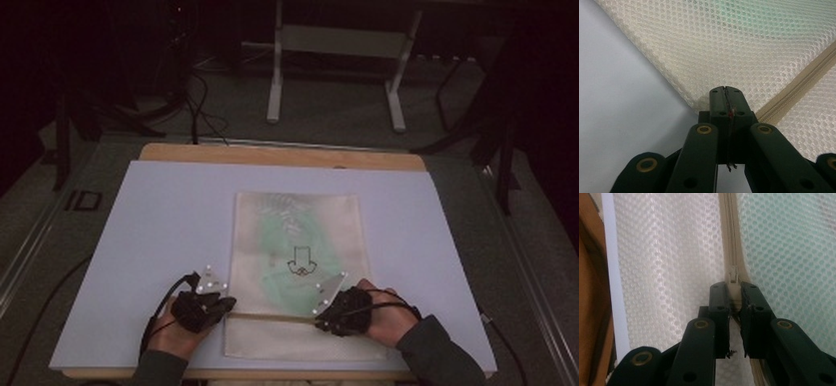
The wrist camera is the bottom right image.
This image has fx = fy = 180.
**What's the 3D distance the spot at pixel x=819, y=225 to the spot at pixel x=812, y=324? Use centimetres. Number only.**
7.3

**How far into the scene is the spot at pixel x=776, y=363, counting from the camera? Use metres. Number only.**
0.064

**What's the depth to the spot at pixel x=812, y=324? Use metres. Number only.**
0.120

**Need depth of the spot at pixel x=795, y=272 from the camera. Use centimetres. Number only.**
12.4

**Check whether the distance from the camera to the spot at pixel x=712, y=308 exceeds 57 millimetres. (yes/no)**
yes

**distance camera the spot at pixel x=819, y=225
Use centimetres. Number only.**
12.5

